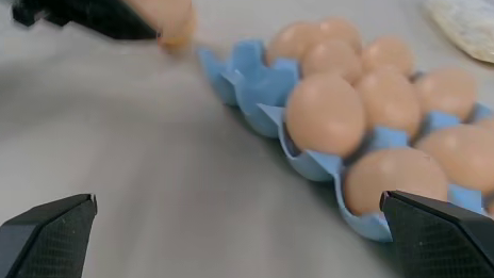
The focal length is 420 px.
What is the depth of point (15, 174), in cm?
22.2
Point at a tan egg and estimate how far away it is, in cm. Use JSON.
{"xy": [324, 114], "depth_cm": 21.5}
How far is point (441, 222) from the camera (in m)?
0.078
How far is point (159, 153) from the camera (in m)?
0.247
